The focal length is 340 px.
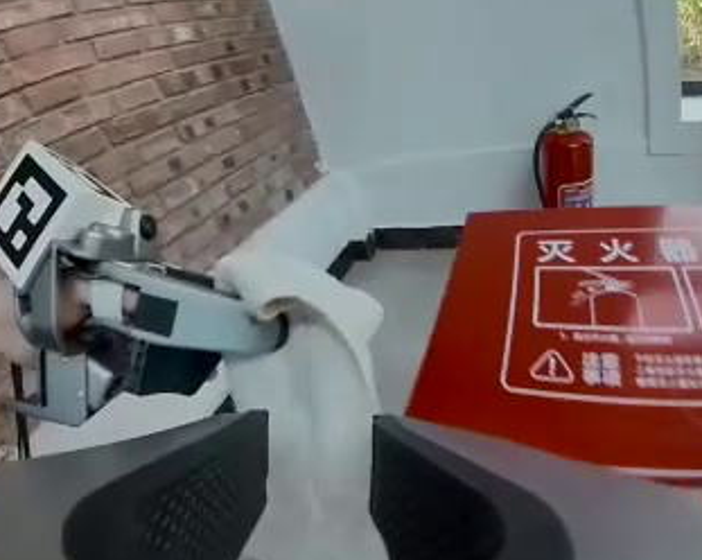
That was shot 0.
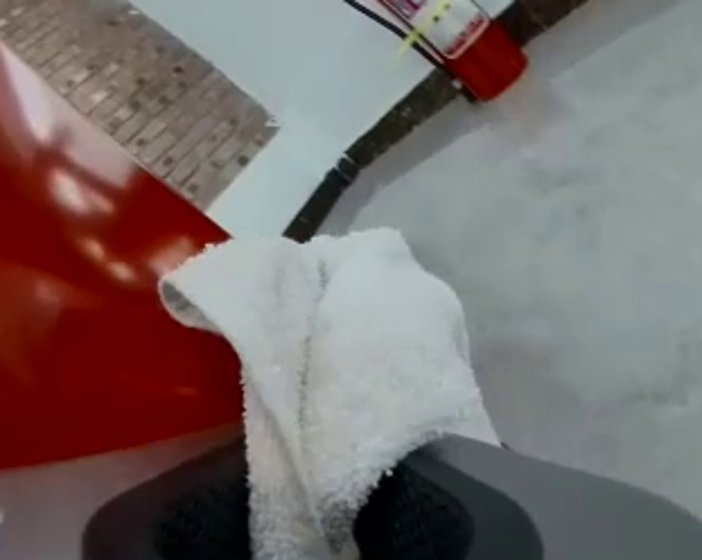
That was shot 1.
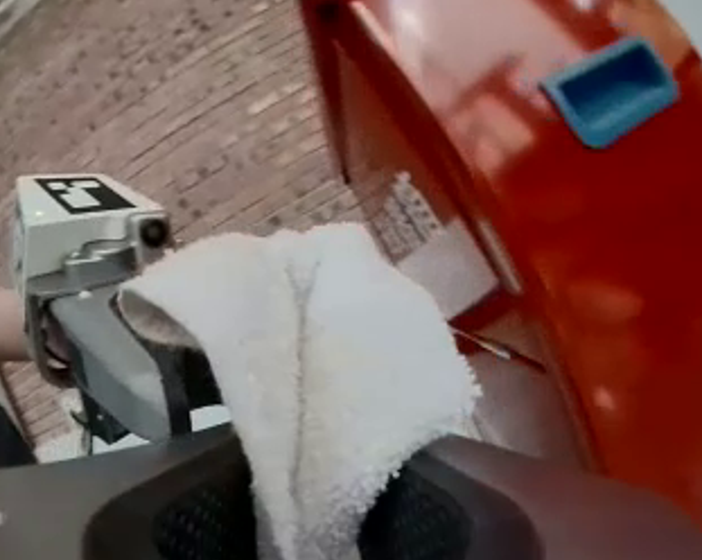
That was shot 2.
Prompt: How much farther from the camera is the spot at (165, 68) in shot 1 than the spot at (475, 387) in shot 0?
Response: 34.3 in

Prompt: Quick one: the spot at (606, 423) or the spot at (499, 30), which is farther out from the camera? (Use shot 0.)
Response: The spot at (499, 30)

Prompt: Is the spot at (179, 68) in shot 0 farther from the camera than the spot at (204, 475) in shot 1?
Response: Yes

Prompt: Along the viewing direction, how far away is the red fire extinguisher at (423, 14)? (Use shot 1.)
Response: 20.3 in

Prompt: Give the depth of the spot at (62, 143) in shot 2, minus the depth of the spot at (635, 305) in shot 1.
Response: 36.4 in

